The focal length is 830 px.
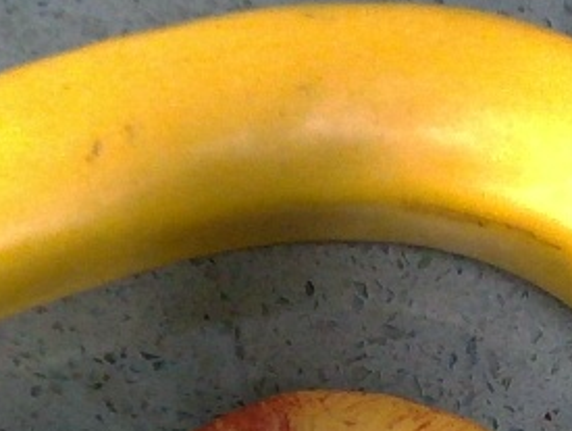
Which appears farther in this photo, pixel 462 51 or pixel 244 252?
pixel 244 252

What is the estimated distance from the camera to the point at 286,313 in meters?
0.152

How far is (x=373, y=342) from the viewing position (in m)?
0.150

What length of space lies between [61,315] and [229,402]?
1.38 inches

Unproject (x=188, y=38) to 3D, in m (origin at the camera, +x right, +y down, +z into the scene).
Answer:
(-0.015, -0.027, 0.131)

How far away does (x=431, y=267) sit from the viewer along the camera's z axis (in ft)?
0.510

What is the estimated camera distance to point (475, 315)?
15.2 cm

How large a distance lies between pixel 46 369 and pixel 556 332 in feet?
0.304

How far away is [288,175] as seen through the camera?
0.414ft

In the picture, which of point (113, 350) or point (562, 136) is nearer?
point (562, 136)

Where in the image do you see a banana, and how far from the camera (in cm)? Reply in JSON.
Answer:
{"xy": [302, 165], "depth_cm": 12.6}

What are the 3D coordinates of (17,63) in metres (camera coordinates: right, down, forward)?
(-0.054, -0.030, 0.172)

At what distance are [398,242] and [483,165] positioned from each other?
0.025 metres

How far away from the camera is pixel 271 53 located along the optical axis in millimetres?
130

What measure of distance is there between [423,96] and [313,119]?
0.016 meters

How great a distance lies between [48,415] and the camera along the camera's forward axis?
0.144 metres

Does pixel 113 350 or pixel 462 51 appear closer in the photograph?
pixel 462 51

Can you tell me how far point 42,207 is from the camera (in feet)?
0.410
